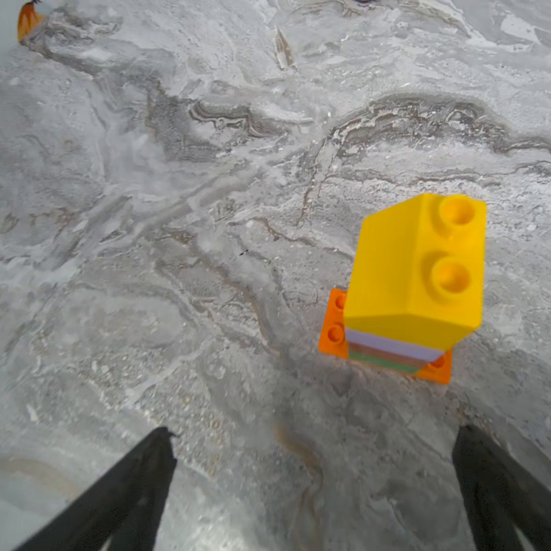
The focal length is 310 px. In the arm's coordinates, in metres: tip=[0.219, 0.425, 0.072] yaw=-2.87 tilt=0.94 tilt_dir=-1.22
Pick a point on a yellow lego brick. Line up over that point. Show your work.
Yellow lego brick: pixel (418, 265)
Going straight down, the gripper lands at: (333, 442)
Error right in the image ≈ 0.030 m
Error up in the image ≈ 0.042 m
Image right, in the arm's axes = (cos(yaw), sin(yaw)) = (cos(-2.87), sin(-2.87)) = (-0.963, -0.268)
Image up, in the arm's axes = (-sin(yaw), cos(yaw)) = (0.268, -0.963)
Move = error right × image right + error up × image up = 0.030 × (-0.963, -0.268) + 0.042 × (0.268, -0.963) = (-0.018, -0.048) m
New position = tip + move = (0.219, 0.425) + (-0.018, -0.048) = (0.201, 0.377) m
Distance to move = √((-0.018)² + (-0.048)²) = 0.051 m
Already lined up (within 0.02 m)? 0.051 ≥ 0.02, so no
